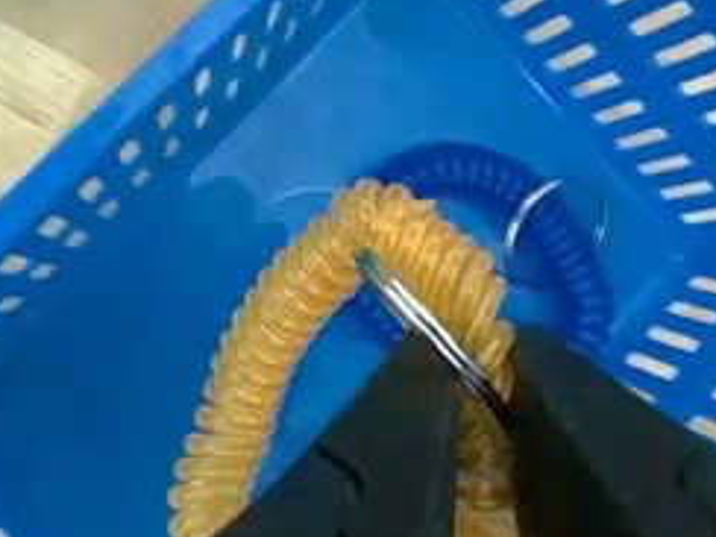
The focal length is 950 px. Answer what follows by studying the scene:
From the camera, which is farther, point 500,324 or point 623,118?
point 623,118

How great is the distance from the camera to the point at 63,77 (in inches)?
6.64

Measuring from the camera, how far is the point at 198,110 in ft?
0.495

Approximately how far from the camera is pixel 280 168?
0.177 meters

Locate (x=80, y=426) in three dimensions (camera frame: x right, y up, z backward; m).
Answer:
(-0.048, -0.027, -0.171)

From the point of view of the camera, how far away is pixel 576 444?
7.7 cm

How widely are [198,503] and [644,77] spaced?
0.345 ft

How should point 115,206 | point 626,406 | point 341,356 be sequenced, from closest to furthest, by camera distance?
point 626,406 → point 115,206 → point 341,356

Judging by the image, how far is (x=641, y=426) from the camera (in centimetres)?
7.8

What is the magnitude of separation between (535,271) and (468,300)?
0.273ft

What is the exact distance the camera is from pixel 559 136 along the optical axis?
0.191 m

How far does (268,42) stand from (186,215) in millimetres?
38

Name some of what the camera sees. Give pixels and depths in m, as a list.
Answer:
- blue basket (693, 66): 0.158 m

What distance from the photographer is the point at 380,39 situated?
0.180 m

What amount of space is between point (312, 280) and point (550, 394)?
0.140ft

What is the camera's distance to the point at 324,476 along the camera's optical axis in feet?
0.231

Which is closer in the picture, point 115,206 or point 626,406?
point 626,406

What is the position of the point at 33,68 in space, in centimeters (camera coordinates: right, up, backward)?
(-5.6, 3.5, -16.7)
